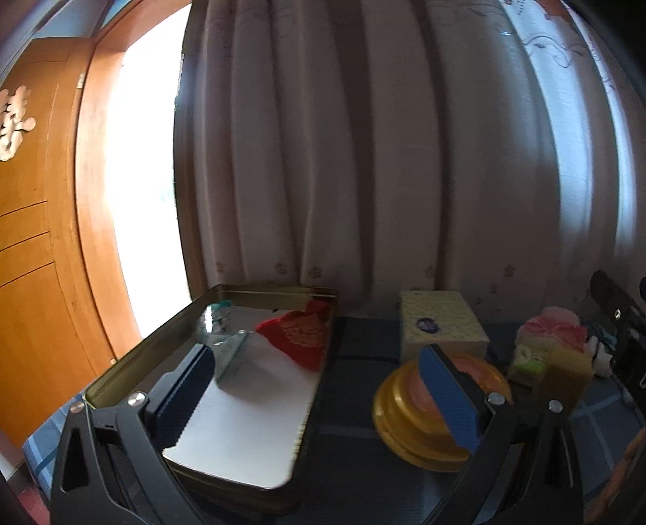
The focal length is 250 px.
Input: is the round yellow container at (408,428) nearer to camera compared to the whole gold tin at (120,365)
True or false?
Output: True
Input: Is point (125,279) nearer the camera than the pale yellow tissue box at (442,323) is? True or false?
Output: False
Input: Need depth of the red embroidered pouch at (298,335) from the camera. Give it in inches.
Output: The red embroidered pouch at (298,335) sits about 9.8 inches away.
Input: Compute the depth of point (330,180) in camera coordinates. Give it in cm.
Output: Looks like 27.8 centimetres.
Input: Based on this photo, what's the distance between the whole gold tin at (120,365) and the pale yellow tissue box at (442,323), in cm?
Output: ~32.7 centimetres
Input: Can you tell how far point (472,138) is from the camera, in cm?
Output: It's roughly 23.0 centimetres from the lens.
